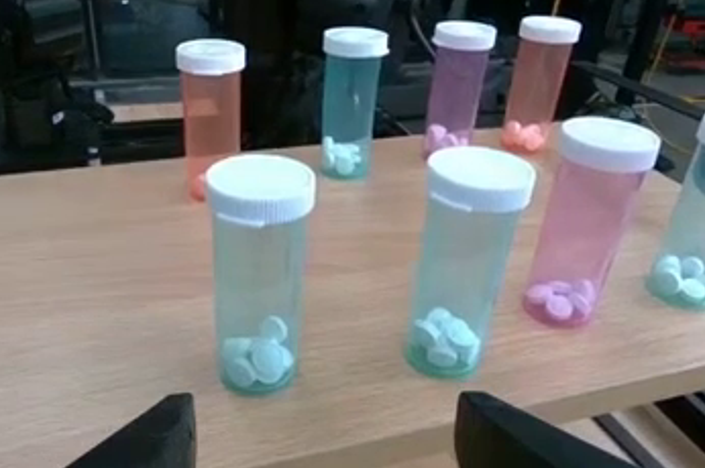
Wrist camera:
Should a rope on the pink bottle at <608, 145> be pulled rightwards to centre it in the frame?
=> no
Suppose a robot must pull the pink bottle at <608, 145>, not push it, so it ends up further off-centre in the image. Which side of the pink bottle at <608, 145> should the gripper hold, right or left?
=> right
